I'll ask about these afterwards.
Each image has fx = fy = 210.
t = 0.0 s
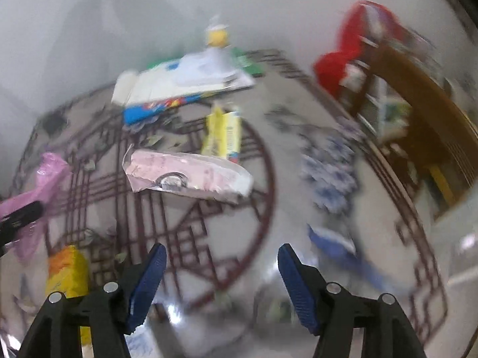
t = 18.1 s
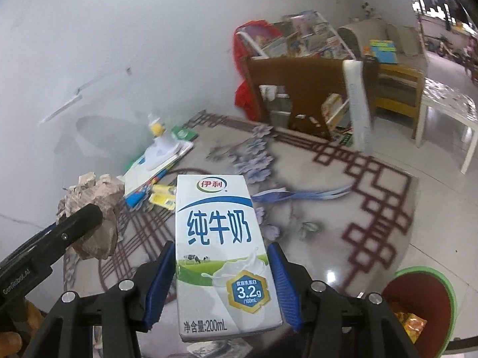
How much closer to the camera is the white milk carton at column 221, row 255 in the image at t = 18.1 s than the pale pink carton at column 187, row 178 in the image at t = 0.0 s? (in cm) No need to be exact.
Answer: 13 centimetres
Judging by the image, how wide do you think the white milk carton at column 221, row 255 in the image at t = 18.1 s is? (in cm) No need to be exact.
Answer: 5 centimetres
